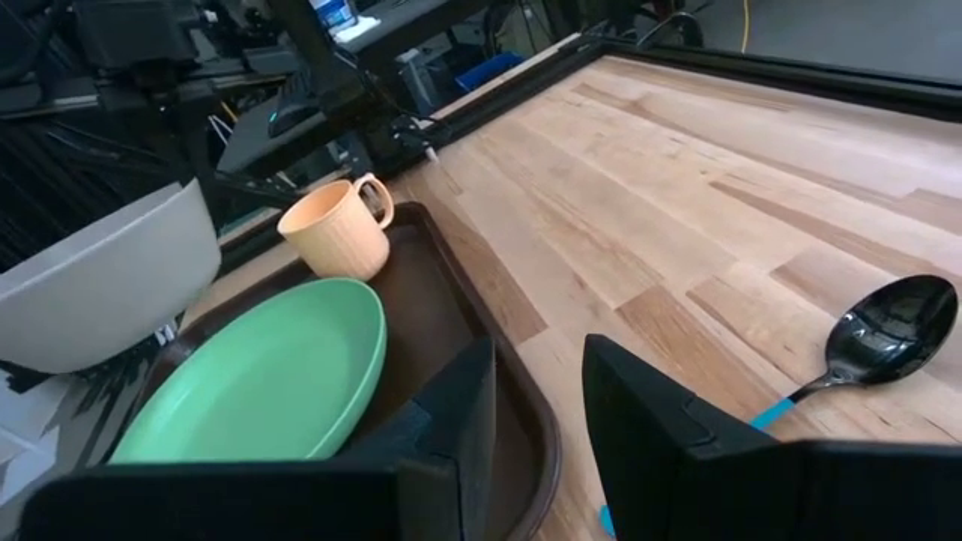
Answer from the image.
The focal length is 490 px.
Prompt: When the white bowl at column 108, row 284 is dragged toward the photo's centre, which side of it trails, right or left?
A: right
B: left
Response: B

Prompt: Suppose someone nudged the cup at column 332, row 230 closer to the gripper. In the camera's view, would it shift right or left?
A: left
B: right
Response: B

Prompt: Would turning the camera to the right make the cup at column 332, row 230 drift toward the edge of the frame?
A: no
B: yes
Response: B

